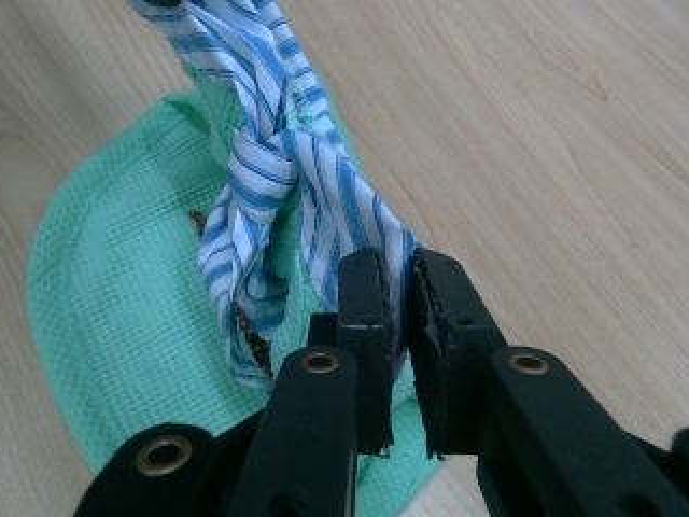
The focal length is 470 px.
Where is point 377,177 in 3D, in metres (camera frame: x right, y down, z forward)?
(0.015, -0.037, 0.213)

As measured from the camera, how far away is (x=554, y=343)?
19.1 centimetres

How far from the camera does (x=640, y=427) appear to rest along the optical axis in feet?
0.59

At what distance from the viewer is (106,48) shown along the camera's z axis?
220 millimetres

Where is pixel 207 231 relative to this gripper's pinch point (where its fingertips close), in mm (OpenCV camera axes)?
(-45, -13, 3)

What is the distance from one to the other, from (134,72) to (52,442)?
0.16m

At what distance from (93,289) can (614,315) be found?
211mm

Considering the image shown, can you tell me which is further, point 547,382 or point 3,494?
point 3,494

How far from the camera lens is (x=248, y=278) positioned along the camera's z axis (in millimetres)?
111

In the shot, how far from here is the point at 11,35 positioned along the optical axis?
8.44 inches

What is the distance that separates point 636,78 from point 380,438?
299 millimetres

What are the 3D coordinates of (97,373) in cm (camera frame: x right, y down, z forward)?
(-8.1, 3.8, 15.5)

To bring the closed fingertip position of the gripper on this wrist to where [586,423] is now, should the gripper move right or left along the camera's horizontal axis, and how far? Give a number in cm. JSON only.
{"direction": "right", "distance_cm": 1.8}

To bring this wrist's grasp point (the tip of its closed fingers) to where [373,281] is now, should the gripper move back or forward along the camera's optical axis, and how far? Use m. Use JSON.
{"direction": "back", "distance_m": 0.029}

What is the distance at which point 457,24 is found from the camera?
27.0 centimetres

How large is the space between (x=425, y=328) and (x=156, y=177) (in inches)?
5.79

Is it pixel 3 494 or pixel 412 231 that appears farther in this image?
pixel 412 231

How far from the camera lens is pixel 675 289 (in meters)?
0.21

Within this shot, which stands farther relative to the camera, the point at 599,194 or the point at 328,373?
the point at 599,194

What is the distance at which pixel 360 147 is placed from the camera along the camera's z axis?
0.22 m

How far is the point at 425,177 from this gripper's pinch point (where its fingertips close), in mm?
117

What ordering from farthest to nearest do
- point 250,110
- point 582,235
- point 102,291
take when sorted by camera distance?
1. point 582,235
2. point 102,291
3. point 250,110

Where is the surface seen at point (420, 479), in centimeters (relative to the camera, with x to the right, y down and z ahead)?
(2.6, 7.6, 15.9)

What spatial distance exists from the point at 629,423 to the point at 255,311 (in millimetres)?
158

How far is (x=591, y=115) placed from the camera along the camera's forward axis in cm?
25.6

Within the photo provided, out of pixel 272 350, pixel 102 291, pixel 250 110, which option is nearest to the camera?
pixel 250 110

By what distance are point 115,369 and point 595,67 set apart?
11.66 inches
